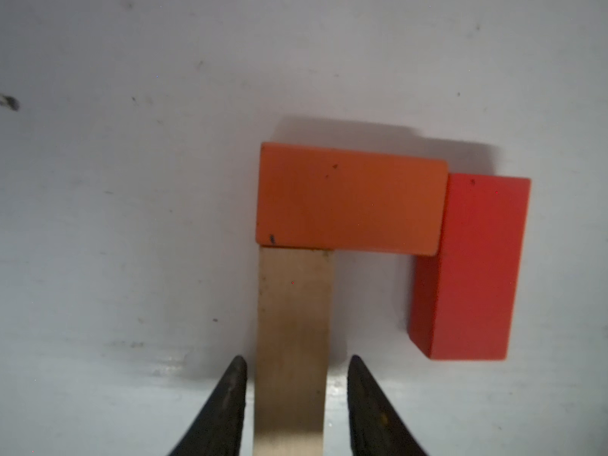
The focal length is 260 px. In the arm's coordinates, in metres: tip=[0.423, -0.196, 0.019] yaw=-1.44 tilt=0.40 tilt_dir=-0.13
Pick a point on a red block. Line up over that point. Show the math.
Red block: pixel (469, 268)
Going straight down, the gripper lands at: (295, 367)
Offset right in the picture ≈ 0.056 m
Offset up in the picture ≈ 0.037 m
Picture right, in the arm's axes = (cos(yaw), sin(yaw)) = (cos(-1.44), sin(-1.44)) = (0.130, -0.991)
Picture up, in the arm's axes = (-sin(yaw), cos(yaw)) = (0.991, 0.130)
Move = offset right · picture right + offset up · picture up = 0.056 · (0.130, -0.991) + 0.037 · (0.991, 0.130) = (0.044, -0.051) m
Goal = tip + move = (0.423, -0.196) + (0.044, -0.051) = (0.467, -0.247) m
Distance to move = √(0.044² + (-0.051)²) = 0.067 m
Already lined up (within 0.02 m)? 0.067 ≥ 0.02, so no
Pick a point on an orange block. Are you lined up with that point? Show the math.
Orange block: pixel (350, 199)
Going straight down, the gripper lands at: (295, 367)
Offset right in the picture ≈ 0.016 m
Offset up in the picture ≈ 0.058 m
Picture right, in the arm's axes = (cos(yaw), sin(yaw)) = (cos(-1.44), sin(-1.44)) = (0.130, -0.991)
Picture up, in the arm's axes = (-sin(yaw), cos(yaw)) = (0.991, 0.130)
Move = offset right · picture right + offset up · picture up = 0.016 · (0.130, -0.991) + 0.058 · (0.991, 0.130) = (0.060, -0.008) m
Goal = tip + move = (0.423, -0.196) + (0.060, -0.008) = (0.483, -0.204) m
Distance to move = √(0.060² + (-0.008)²) = 0.061 m
Lined up (within 0.02 m)? 0.061 ≥ 0.02, so no
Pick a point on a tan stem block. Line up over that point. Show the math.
Tan stem block: pixel (293, 336)
Going straight down, the gripper lands at: (295, 367)
Offset right in the picture ≈ -0.002 m
Offset up in the picture ≈ 0.016 m
Picture right, in the arm's axes = (cos(yaw), sin(yaw)) = (cos(-1.44), sin(-1.44)) = (0.130, -0.991)
Picture up, in the arm's axes = (-sin(yaw), cos(yaw)) = (0.991, 0.130)
Move = offset right · picture right + offset up · picture up = -0.002 · (0.130, -0.991) + 0.016 · (0.991, 0.130) = (0.016, 0.004) m
Goal = tip + move = (0.423, -0.196) + (0.016, 0.004) = (0.439, -0.192) m
Distance to move = √(0.016² + 0.004²) = 0.016 m
Already lined up (within 0.02 m)? 0.016 < 0.02, so yes
